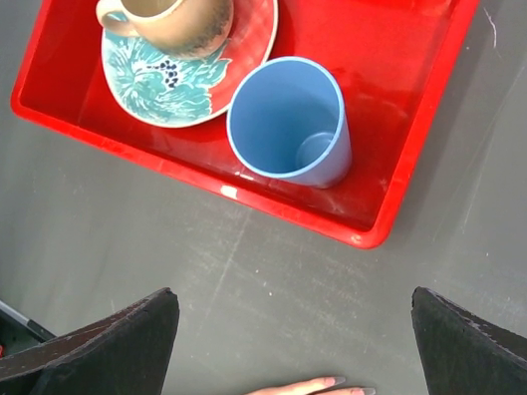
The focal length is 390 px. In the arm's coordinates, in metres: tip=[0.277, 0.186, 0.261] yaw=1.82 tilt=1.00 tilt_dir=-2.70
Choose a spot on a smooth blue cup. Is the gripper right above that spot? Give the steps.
Smooth blue cup: at (288, 132)
Where the gripper would land: (366, 288)
Error right in the image ≈ -0.065 m
Error up in the image ≈ 0.145 m
Image right, in the arm's axes = (cos(yaw), sin(yaw)) = (cos(1.82), sin(1.82)) = (-0.247, 0.969)
Image up, in the arm's axes = (-sin(yaw), cos(yaw)) = (-0.969, -0.247)
Move = error right × image right + error up × image up = -0.065 × (-0.247, 0.969) + 0.145 × (-0.969, -0.247) = (-0.124, -0.099) m
Goal = tip + move = (0.277, 0.186) + (-0.124, -0.099) = (0.153, 0.087) m
Distance to move = √((-0.124)² + (-0.099)²) = 0.159 m
Lined up (within 0.02 m)? 0.159 ≥ 0.02, so no
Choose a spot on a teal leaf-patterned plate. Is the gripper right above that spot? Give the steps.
Teal leaf-patterned plate: at (168, 92)
Where the gripper would land: (366, 288)
Error right in the image ≈ -0.215 m
Error up in the image ≈ 0.217 m
Image right, in the arm's axes = (cos(yaw), sin(yaw)) = (cos(1.82), sin(1.82)) = (-0.247, 0.969)
Image up, in the arm's axes = (-sin(yaw), cos(yaw)) = (-0.969, -0.247)
Move = error right × image right + error up × image up = -0.215 × (-0.247, 0.969) + 0.217 × (-0.969, -0.247) = (-0.157, -0.262) m
Goal = tip + move = (0.277, 0.186) + (-0.157, -0.262) = (0.120, -0.076) m
Distance to move = √((-0.157)² + (-0.262)²) = 0.305 m
Lined up (within 0.02 m)? 0.305 ≥ 0.02, so no
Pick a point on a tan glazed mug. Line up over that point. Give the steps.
Tan glazed mug: at (186, 29)
Where the gripper would land: (366, 288)
Error right in the image ≈ -0.153 m
Error up in the image ≈ 0.238 m
Image right, in the arm's axes = (cos(yaw), sin(yaw)) = (cos(1.82), sin(1.82)) = (-0.247, 0.969)
Image up, in the arm's axes = (-sin(yaw), cos(yaw)) = (-0.969, -0.247)
Move = error right × image right + error up × image up = -0.153 × (-0.247, 0.969) + 0.238 × (-0.969, -0.247) = (-0.193, -0.207) m
Goal = tip + move = (0.277, 0.186) + (-0.193, -0.207) = (0.084, -0.021) m
Distance to move = √((-0.193)² + (-0.207)²) = 0.283 m
Lined up to begin with (within 0.02 m)? 0.283 ≥ 0.02, so no
